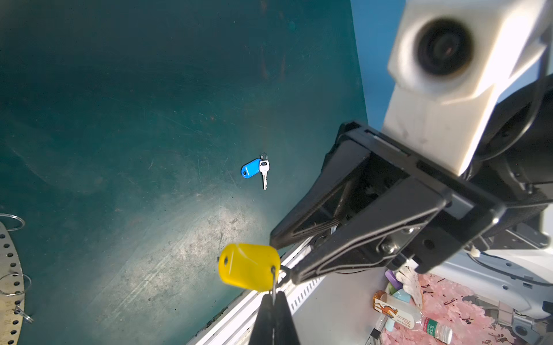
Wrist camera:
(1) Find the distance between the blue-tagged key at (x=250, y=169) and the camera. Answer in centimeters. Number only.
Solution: 35.0
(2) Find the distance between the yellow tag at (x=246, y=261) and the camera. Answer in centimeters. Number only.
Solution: 11.2
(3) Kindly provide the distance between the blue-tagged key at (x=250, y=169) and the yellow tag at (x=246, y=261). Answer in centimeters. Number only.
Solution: 25.1
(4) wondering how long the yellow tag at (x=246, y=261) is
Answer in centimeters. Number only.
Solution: 3.6
